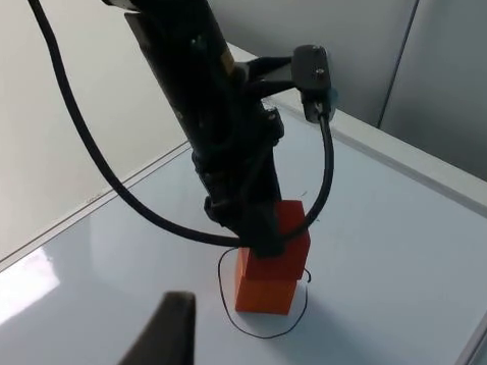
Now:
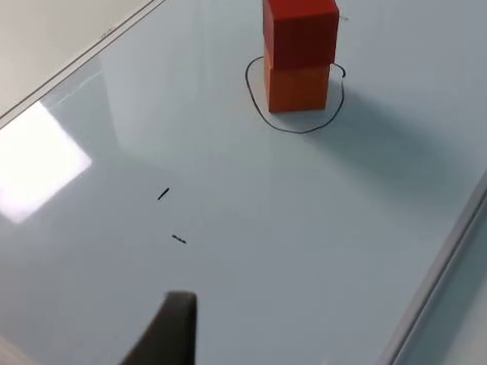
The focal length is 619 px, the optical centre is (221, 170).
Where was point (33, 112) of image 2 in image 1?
[11, 274]
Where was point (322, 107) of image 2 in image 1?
[285, 313]
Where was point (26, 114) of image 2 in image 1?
[4, 275]
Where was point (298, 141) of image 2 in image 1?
[258, 346]
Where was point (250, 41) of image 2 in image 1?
hidden
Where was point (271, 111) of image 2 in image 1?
[237, 309]
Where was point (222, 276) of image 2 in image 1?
out of view
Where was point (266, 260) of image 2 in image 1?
out of view
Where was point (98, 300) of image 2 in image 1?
out of view
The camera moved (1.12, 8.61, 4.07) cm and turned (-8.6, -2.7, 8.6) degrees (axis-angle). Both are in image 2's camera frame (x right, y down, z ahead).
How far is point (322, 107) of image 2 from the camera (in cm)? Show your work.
Same point in image 1: (285, 313)
Lens distortion: small
Corrected for the turn = (285, 313) rotated by (8.6, 2.7, -8.6) degrees = (326, 206)
Parallax in y = 206 - 107 = 99 px
Pixels from centre = 206 - 170 = 36 px
Depth = (focal length * move down - pixels from centre * move ahead) / parallax = (619 * 8.61 - 36 * 4.07) / 99 = (5329.59 - 146.52) / 99 = 5183.07 / 99 = 52.4 cm
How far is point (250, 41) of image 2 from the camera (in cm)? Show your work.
Same point in image 1: hidden, so can't triangulate
Depth by eye ≈ 60.7 cm
